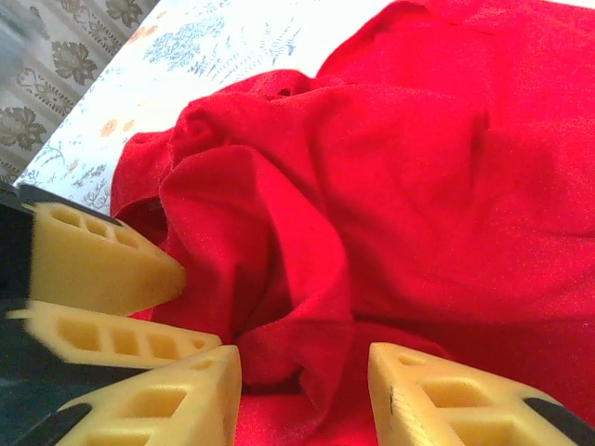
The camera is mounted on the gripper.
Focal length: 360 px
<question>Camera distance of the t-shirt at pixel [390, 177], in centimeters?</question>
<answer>Depth: 18.2 cm.</answer>
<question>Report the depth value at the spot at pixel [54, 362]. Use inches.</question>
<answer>Estimated at 3.0 in.</answer>
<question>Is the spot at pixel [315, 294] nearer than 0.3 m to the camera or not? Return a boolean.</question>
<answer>True</answer>
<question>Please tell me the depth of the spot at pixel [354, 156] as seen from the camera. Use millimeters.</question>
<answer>About 182 mm.</answer>
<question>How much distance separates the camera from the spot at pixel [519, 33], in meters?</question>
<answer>0.231 m from the camera.</answer>
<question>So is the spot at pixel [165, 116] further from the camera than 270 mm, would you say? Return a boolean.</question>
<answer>True</answer>
